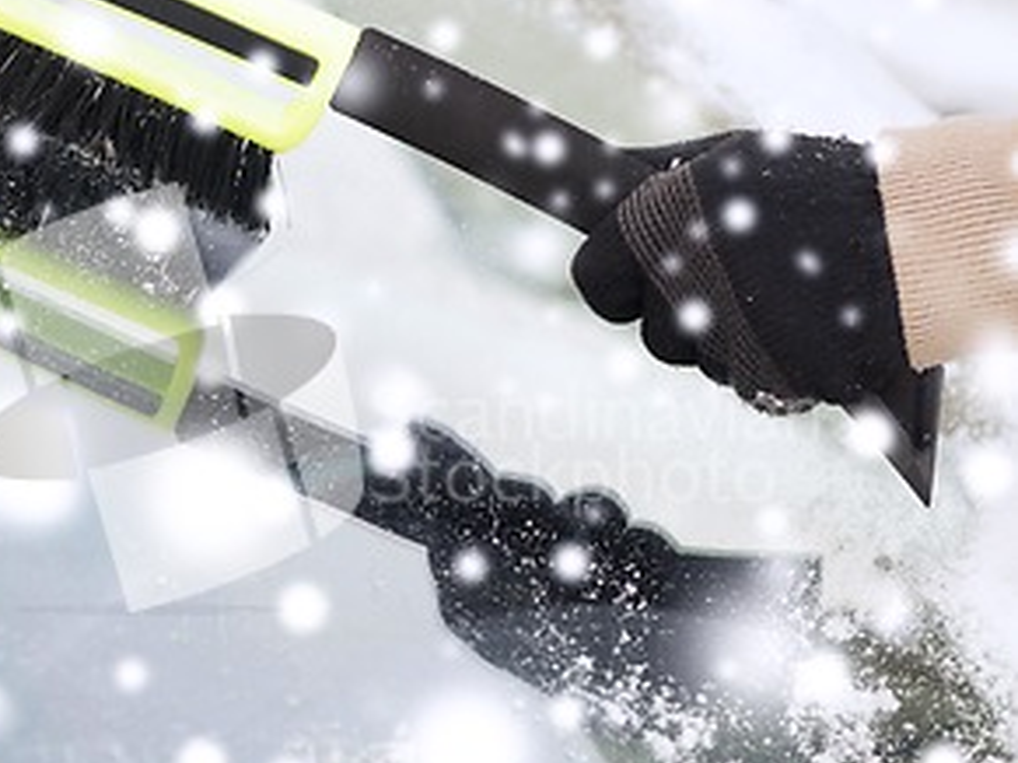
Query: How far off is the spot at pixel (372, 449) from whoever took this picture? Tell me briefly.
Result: Looks like 0.987m.
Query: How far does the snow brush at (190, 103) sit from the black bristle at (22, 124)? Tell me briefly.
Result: About 0.061m, straight-line.
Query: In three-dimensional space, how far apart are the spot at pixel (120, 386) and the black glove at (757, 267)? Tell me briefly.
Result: Estimated: 0.221m.
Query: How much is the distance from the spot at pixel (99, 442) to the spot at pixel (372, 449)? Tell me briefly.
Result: It's about 0.096m.
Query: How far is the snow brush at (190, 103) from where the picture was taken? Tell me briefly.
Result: Approximately 1.055m.
